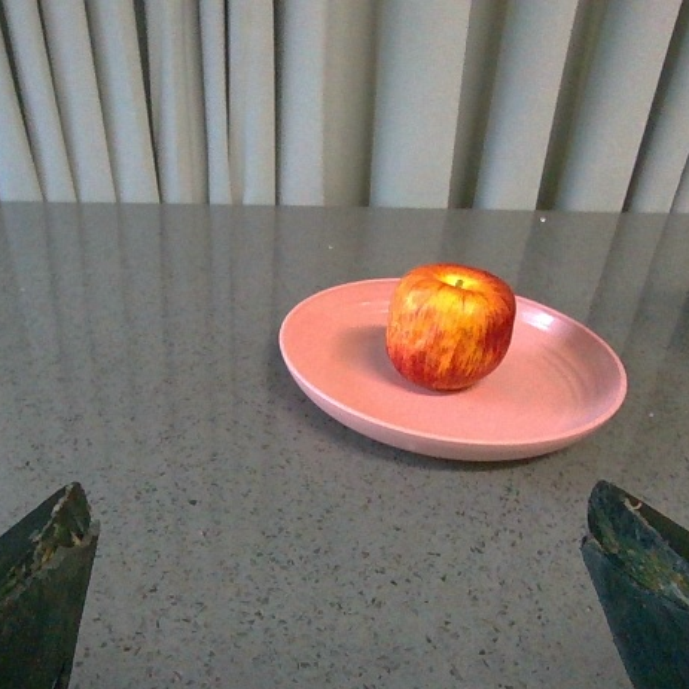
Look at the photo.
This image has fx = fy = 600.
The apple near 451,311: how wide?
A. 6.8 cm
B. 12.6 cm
A
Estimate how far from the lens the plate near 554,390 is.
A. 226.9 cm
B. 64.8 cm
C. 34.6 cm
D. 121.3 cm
C
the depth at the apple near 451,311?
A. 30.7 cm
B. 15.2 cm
A
